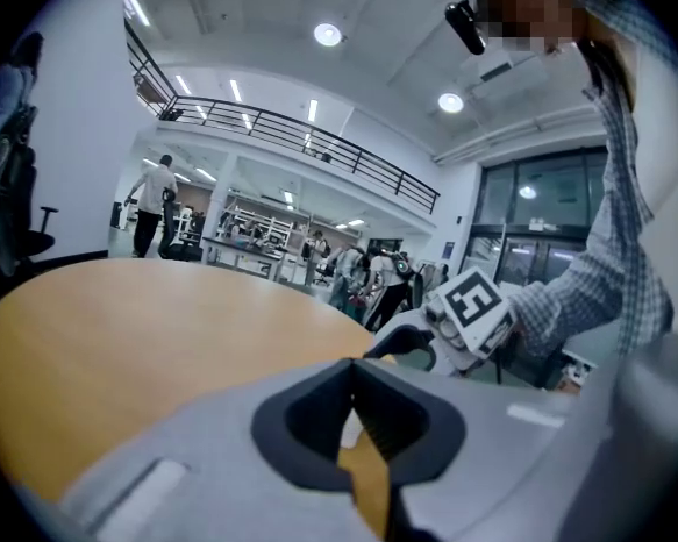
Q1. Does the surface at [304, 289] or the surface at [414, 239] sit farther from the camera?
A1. surface at [414, 239]

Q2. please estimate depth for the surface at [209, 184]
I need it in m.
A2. 4.18

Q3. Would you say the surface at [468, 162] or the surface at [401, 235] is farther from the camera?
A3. surface at [401, 235]

